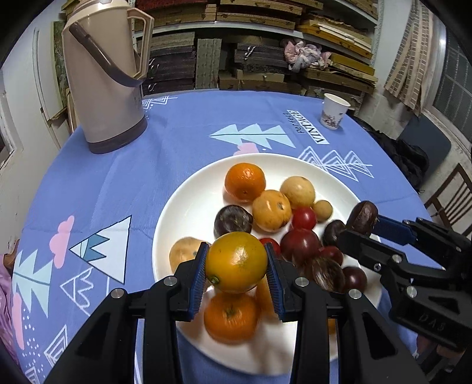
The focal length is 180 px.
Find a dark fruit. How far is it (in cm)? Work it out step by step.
Pixel: (232, 218)
Opposite edges: (214, 222), (252, 217)
Size in pixels = √((252 − 214)² + (222 − 217)²) = 38 px
True size ≈ 4.0 cm
Depth = focal length × true size ÷ size in pixels = 180 × 4.0 ÷ 38 = 18.9 cm
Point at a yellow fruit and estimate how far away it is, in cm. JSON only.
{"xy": [236, 258], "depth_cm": 9.2}
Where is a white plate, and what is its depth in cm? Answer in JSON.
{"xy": [189, 214], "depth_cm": 19.8}
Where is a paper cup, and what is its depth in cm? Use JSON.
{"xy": [335, 108], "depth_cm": 36.0}
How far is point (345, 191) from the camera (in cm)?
21.9
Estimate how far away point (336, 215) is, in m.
0.220
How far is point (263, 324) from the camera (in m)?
0.140
